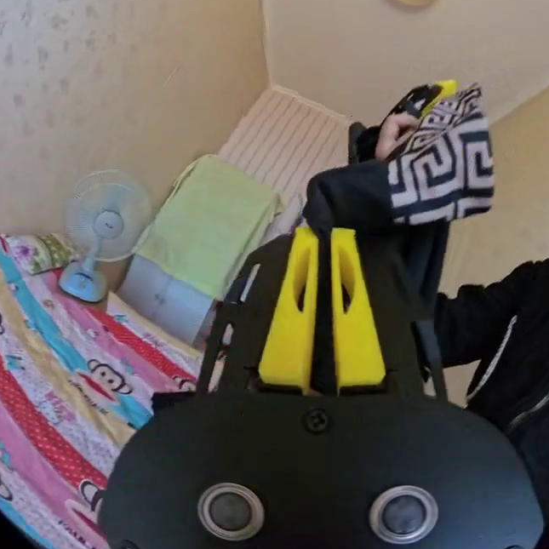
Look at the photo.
measured distance the surface at column 338, row 44 to the surface at column 186, row 355 ... 303 cm
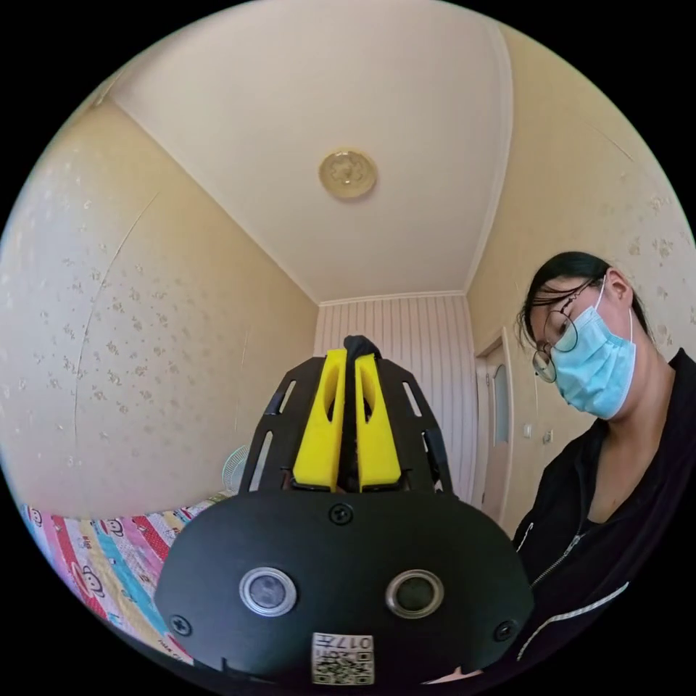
measured distance the surface at column 438, row 366 to the surface at column 232, row 325 ... 274 cm
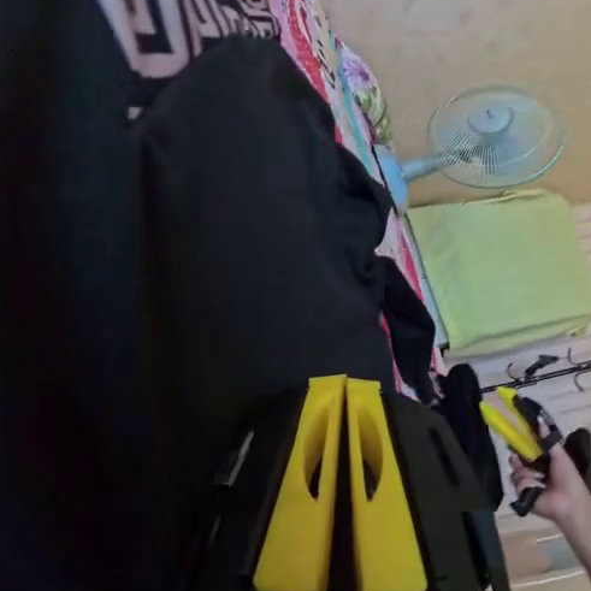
measured distance the surface at column 587, row 213 to the surface at column 390, row 99 ... 218 cm
